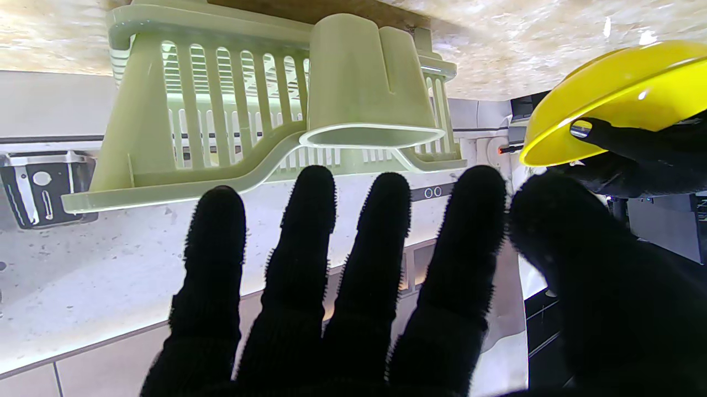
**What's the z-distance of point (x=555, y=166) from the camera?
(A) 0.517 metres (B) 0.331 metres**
B

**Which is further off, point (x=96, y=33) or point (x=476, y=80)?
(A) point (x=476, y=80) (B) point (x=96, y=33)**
A

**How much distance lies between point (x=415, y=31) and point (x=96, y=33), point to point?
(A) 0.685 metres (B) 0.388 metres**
B

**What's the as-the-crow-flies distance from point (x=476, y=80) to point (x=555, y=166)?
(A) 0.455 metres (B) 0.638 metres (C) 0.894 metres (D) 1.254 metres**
A

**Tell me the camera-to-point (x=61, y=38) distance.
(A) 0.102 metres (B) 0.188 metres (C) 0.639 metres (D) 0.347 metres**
D

